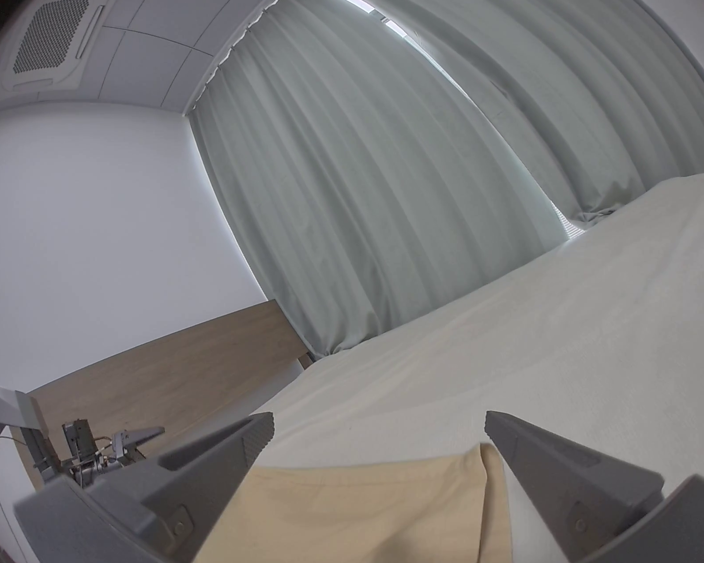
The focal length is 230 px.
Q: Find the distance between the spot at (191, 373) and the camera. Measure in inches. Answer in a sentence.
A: The estimated depth of the spot at (191, 373) from the camera is 33.3 inches.
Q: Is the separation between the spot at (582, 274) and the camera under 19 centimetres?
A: no
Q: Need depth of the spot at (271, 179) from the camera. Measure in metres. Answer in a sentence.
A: The camera sees the spot at (271, 179) at a depth of 1.275 metres.
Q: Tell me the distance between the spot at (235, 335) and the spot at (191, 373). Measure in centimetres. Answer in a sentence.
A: The distance separating the spot at (235, 335) and the spot at (191, 373) is roughly 29.6 centimetres.
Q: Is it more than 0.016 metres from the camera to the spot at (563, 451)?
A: yes
